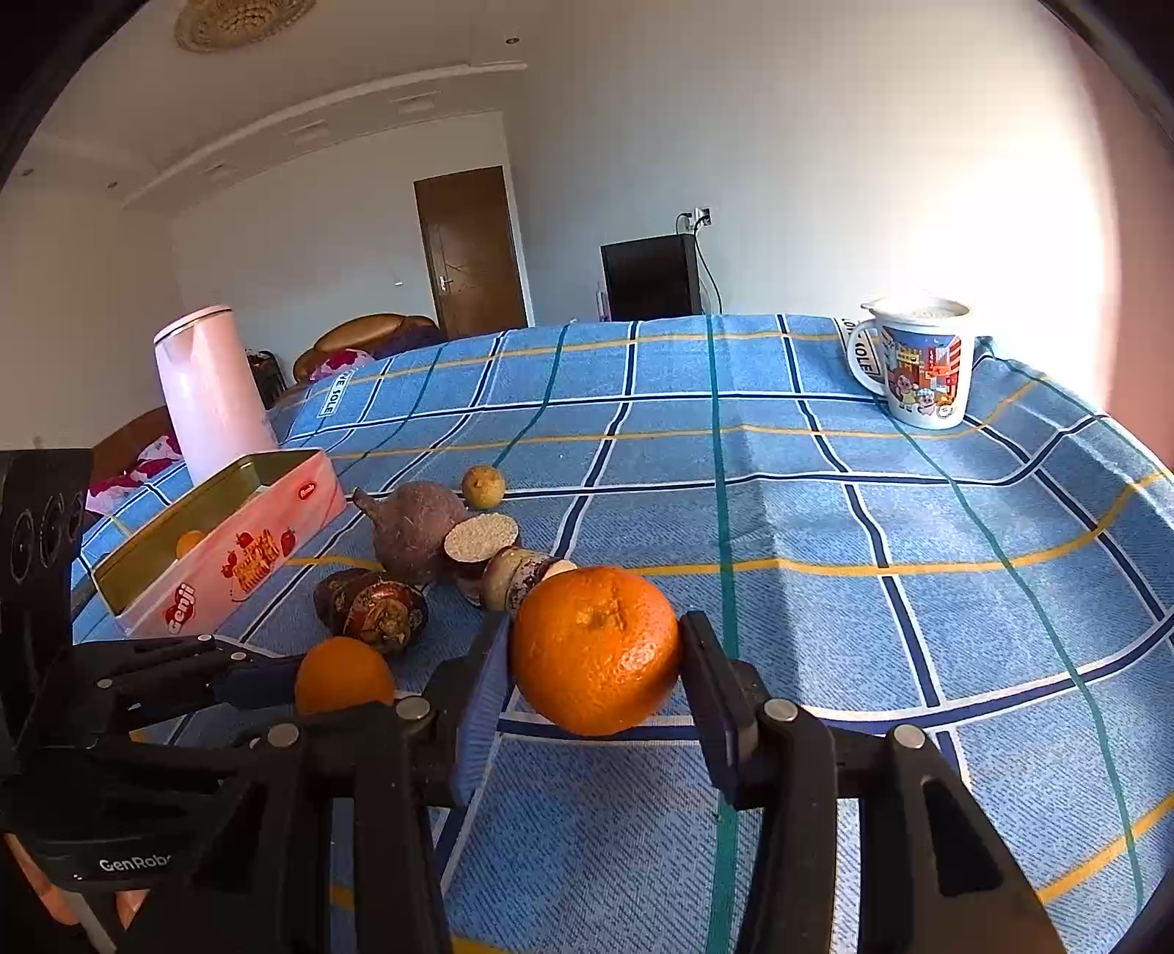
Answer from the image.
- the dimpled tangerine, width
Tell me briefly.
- About 4 cm.
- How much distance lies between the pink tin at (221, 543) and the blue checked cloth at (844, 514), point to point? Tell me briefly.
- Somewhere around 35 cm.
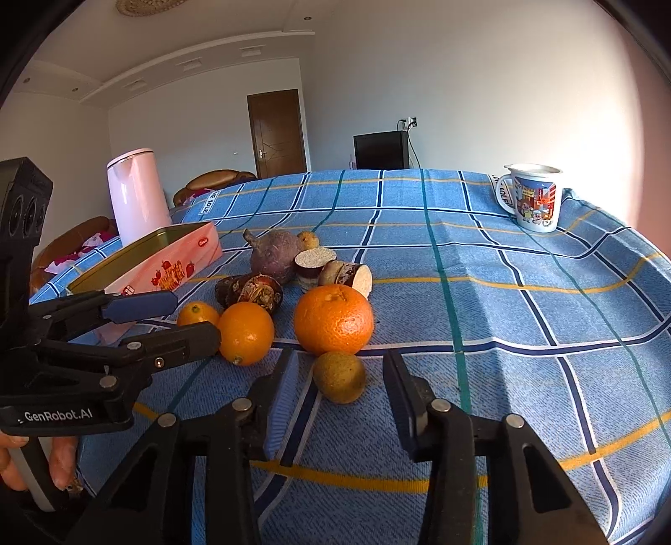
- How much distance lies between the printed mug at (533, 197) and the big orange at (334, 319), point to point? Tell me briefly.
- Somewhere around 35 cm.
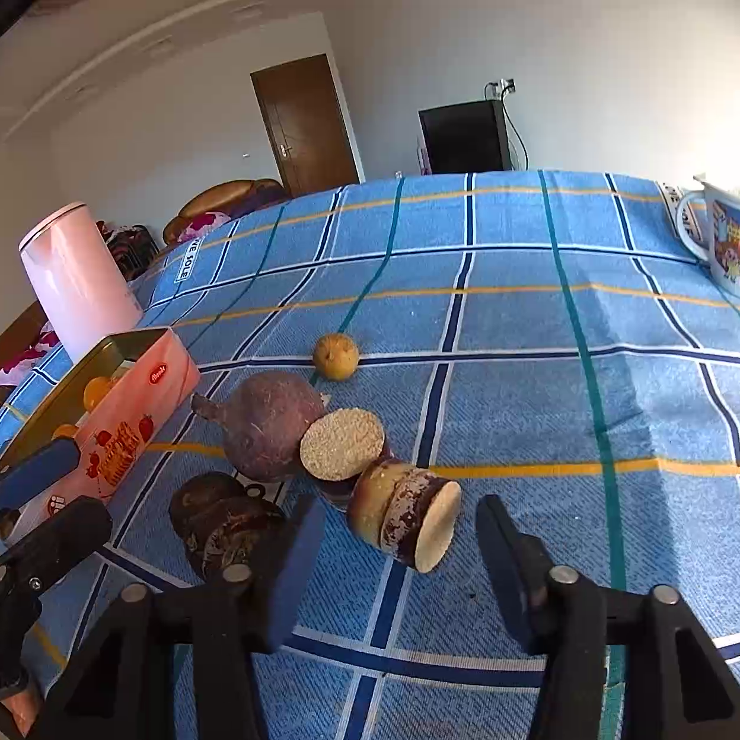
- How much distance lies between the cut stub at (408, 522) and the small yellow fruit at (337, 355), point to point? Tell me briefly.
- Somewhere around 12 cm.
